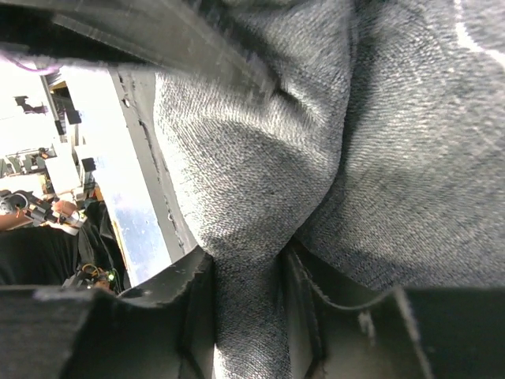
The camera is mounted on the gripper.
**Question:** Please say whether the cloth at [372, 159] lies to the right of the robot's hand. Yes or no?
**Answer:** yes

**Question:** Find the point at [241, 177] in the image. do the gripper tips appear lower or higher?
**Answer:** lower

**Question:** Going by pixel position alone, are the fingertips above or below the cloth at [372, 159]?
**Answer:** below

